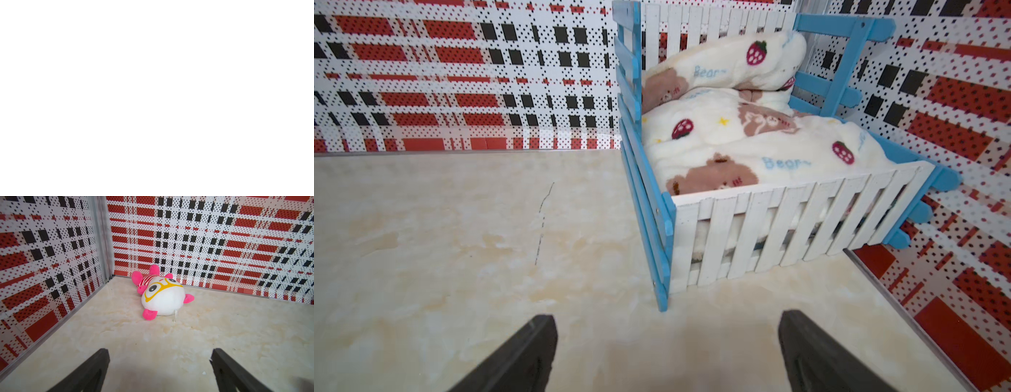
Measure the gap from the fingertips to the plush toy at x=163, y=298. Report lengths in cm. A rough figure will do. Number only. 18
